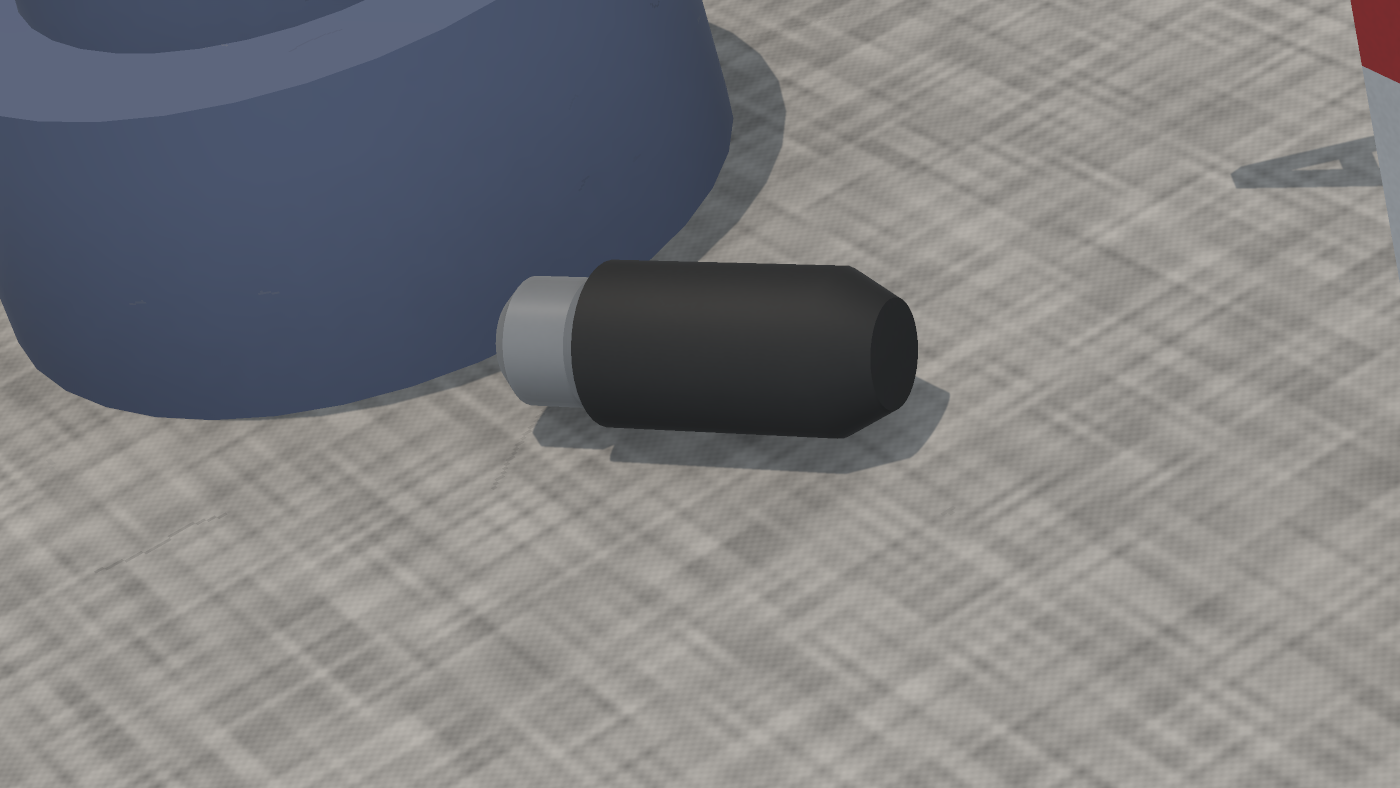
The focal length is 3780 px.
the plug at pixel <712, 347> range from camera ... 46.9cm.
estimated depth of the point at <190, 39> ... 57.7cm.
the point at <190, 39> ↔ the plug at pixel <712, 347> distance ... 14.2cm.
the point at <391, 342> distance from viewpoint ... 50.8cm.
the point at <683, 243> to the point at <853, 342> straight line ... 6.8cm.
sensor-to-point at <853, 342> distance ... 46.3cm.
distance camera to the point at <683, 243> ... 52.6cm.
